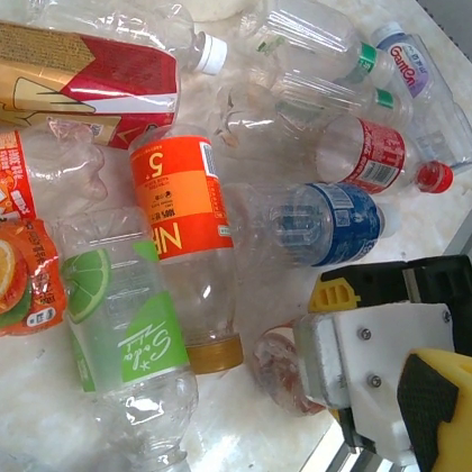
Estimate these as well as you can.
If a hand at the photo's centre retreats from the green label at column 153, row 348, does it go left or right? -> right
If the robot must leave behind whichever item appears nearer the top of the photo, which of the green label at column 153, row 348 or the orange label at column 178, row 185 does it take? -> the green label
